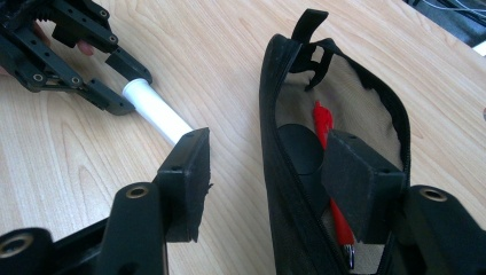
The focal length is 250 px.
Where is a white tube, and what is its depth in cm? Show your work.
Position in the image: (140, 94)
Edges: (146, 120), (164, 102)
Size in the image = sqrt((164 - 146)^2 + (120 - 102)^2) = 25 px
True size ≈ 2.2 cm
Distance = focal length * true size / size in the image = 250 * 2.2 / 25 = 22.0 cm
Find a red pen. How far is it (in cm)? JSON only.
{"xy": [322, 116], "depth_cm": 23.7}
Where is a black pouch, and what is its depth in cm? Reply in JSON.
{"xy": [311, 73], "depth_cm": 25.6}
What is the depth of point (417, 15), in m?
0.359
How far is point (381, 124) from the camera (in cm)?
17.7
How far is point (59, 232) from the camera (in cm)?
17.6
